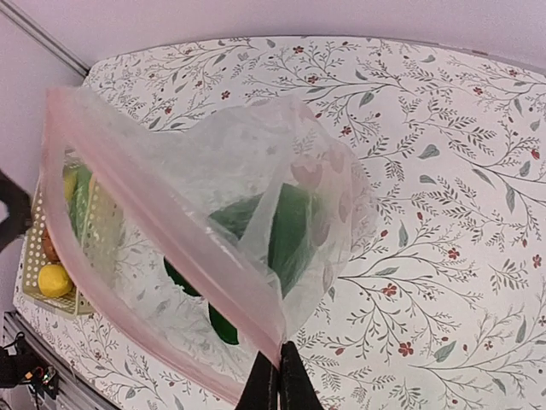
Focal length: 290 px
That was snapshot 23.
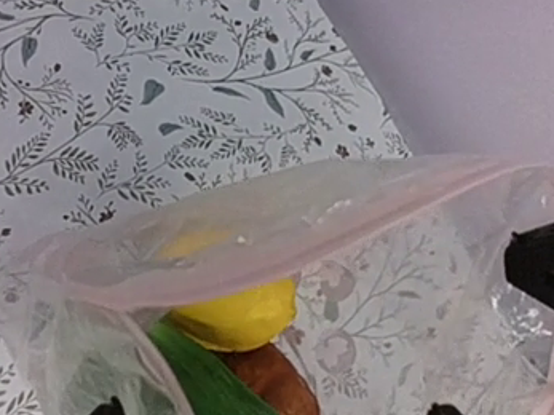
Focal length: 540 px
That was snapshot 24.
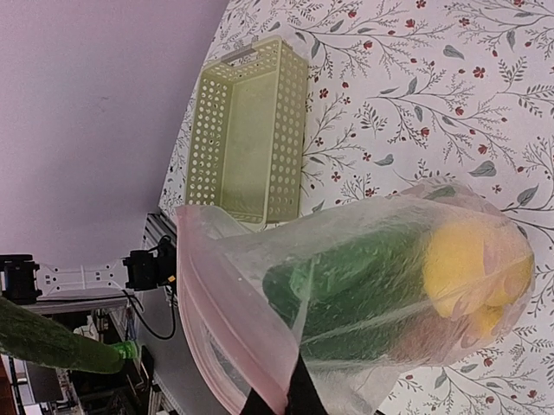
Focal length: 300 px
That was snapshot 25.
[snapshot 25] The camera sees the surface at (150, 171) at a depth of 75.0 centimetres.
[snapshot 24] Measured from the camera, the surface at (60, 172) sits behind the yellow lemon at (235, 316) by 13.5 centimetres.
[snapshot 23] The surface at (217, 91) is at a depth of 46.7 centimetres.
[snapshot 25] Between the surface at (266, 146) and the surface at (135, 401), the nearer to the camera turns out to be the surface at (266, 146).
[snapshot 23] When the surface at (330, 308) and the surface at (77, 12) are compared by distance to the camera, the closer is the surface at (330, 308).
